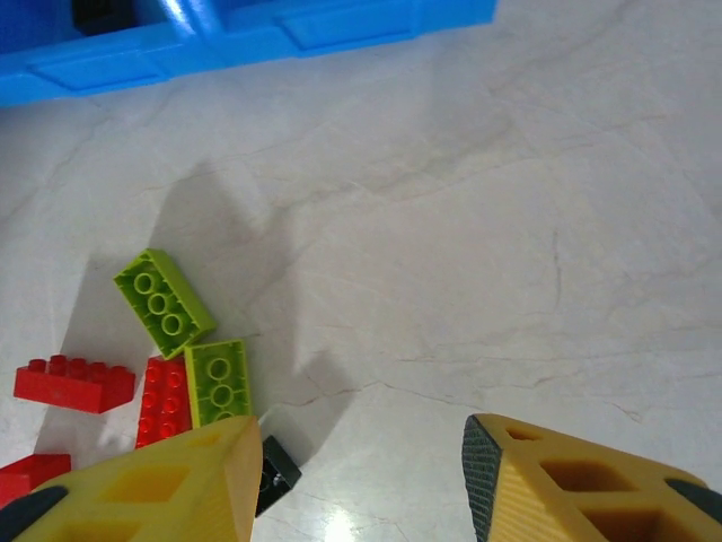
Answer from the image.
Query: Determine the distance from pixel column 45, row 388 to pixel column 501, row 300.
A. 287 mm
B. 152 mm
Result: A
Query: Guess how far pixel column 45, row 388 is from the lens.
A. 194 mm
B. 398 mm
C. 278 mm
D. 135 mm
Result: C
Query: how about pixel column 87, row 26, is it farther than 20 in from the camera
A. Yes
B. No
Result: B
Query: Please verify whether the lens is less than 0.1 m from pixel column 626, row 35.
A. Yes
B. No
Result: B
